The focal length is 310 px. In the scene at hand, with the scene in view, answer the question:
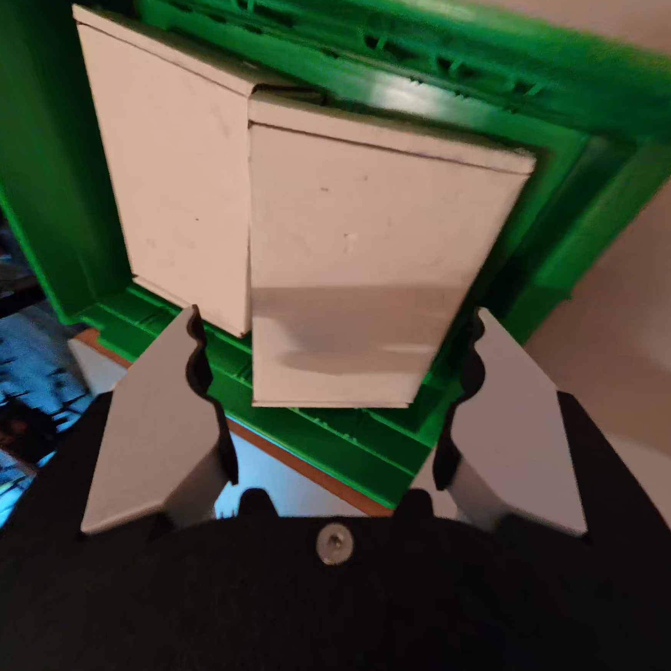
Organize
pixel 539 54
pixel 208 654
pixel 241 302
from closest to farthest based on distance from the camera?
pixel 208 654 → pixel 539 54 → pixel 241 302

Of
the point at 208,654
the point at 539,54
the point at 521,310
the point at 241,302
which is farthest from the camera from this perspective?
the point at 241,302

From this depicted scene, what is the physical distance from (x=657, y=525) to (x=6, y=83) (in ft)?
0.95

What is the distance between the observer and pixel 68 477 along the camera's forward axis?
64 millimetres

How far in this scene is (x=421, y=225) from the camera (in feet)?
0.41

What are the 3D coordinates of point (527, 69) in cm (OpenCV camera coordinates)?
(4.7, -6.6, 7.5)

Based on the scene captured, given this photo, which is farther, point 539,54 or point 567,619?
point 539,54

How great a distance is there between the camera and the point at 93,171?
0.20 metres

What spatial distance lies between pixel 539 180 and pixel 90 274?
0.976ft

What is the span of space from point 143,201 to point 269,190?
4.89 inches

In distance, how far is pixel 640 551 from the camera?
0.05 metres

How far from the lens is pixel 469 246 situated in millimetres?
131

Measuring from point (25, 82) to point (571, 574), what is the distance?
281 millimetres

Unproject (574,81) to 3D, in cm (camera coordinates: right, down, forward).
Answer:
(5.7, -6.1, 7.2)

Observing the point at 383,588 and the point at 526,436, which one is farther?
the point at 526,436

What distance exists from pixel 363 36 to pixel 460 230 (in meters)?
0.07

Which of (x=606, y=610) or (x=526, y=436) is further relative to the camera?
(x=526, y=436)

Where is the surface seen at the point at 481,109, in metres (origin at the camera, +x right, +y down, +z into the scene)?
(0.070, -0.108, 0.145)

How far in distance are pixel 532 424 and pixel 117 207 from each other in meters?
0.28

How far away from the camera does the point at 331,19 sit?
91mm

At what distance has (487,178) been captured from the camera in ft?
0.37

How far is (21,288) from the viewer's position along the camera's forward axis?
70.13 inches

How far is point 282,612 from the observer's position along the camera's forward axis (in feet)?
0.14
